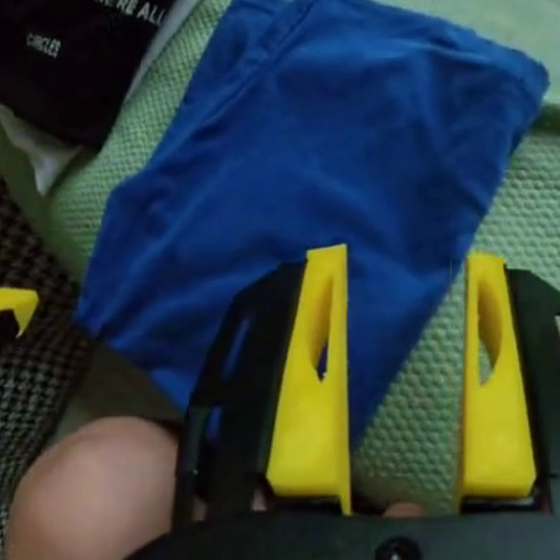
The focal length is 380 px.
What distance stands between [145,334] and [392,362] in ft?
0.55

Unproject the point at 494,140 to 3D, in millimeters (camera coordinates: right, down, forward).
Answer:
(121, -84, 190)

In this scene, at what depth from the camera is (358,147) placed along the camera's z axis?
8.97 inches

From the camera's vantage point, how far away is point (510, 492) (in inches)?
2.08

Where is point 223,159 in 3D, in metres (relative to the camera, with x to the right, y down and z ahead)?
(-0.041, -0.081, 0.261)

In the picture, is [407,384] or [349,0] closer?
[407,384]

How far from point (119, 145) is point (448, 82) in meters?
0.27

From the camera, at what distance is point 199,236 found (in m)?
0.26

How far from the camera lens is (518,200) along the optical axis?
0.659 feet

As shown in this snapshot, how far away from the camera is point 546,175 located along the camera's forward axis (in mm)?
195

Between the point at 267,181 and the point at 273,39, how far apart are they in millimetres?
111

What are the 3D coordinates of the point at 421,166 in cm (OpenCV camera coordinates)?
(8.1, -6.9, 21.1)

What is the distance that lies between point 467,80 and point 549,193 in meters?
0.09

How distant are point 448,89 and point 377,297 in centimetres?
13.7

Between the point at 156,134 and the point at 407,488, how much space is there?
316 millimetres

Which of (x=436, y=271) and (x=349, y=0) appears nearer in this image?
(x=436, y=271)

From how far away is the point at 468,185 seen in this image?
19.7 cm

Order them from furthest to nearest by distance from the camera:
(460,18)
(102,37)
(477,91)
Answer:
(102,37)
(460,18)
(477,91)

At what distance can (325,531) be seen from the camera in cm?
5.0

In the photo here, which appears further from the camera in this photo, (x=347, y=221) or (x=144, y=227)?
(x=144, y=227)

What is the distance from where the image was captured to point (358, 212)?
0.22 m

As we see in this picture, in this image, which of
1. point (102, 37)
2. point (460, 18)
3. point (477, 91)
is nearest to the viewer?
point (477, 91)

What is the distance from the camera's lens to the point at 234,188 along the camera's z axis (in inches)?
9.99
